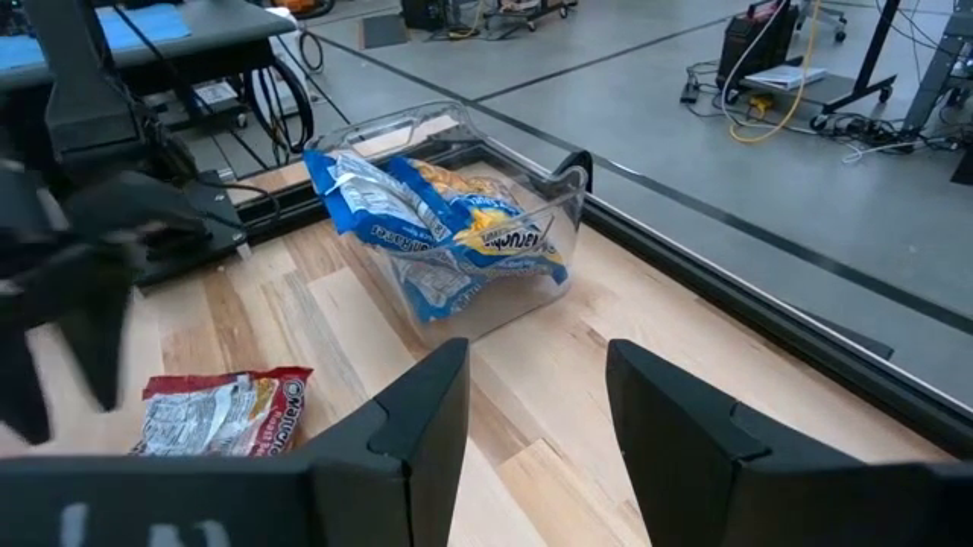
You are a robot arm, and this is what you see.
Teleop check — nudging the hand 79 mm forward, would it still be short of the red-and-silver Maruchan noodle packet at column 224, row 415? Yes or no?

yes

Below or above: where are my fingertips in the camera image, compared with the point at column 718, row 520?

above

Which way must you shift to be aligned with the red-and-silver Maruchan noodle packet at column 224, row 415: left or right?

left

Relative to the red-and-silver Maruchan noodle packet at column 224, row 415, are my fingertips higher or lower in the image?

higher

